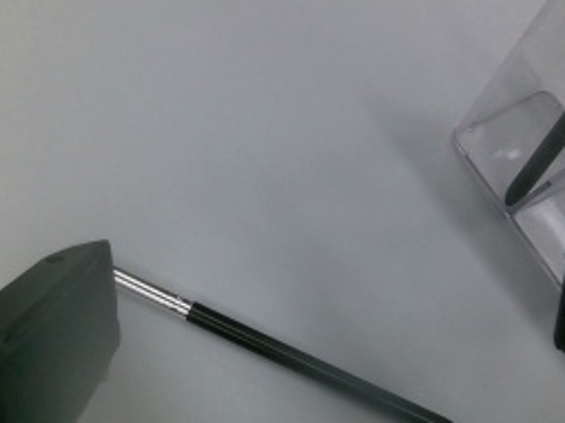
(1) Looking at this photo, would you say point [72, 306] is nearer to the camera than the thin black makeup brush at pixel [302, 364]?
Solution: Yes.
